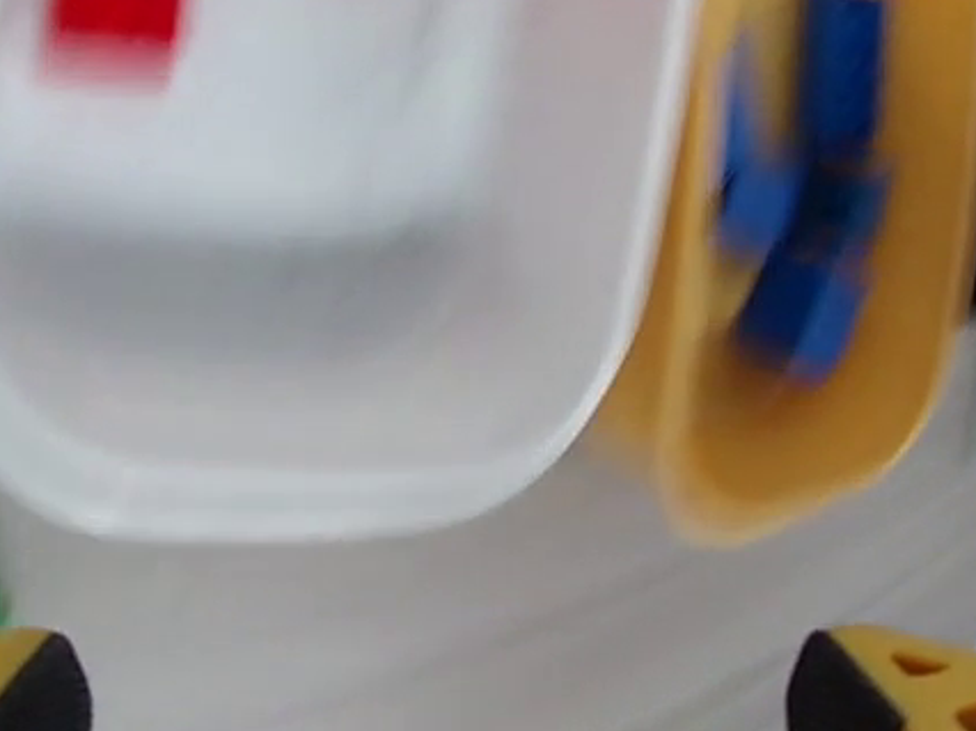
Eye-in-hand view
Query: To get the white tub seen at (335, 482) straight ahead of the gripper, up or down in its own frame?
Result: Down.
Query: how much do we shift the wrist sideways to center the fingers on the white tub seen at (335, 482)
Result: Left: 0.017 m.
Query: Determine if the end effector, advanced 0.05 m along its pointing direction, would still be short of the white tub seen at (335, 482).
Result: Yes.
